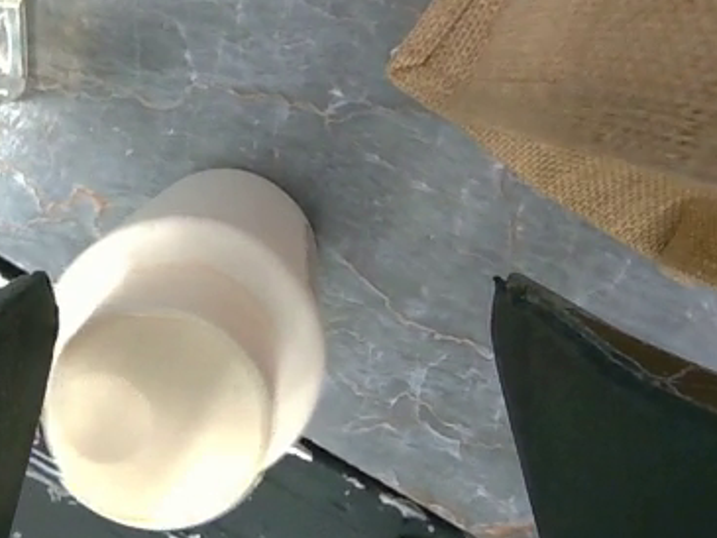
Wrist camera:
[request] distance camera pixel <635, 273>
[reply] 12.5 inches
[request] Is pixel <291, 326> at less than 3.6 inches from the camera? True or false?
[reply] false
[request] Give the 3D distance separating pixel <635, 273> and pixel <254, 377>.
[reply] 8.4 inches
[request] Let me know the depth of pixel <529, 379>.
[reply] 5.3 inches
[request] Work out how far pixel <254, 434> is from the camera's viewpoint.
[reply] 6.0 inches
